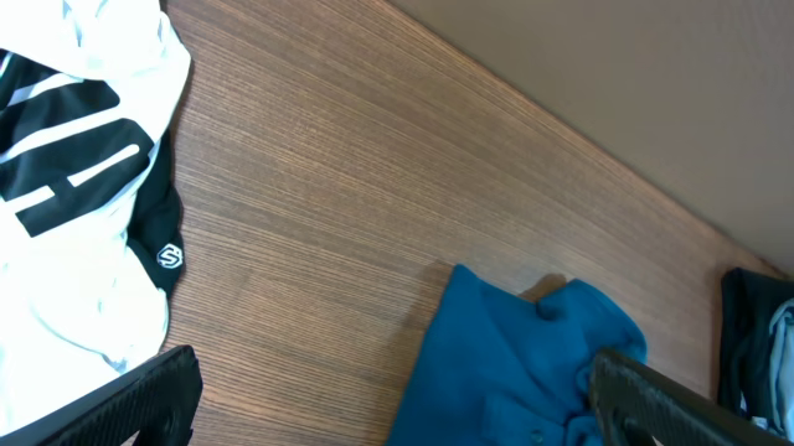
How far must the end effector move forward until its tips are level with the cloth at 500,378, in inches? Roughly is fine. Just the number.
7

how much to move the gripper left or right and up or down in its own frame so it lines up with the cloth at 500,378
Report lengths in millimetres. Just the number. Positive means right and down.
(91, 207)

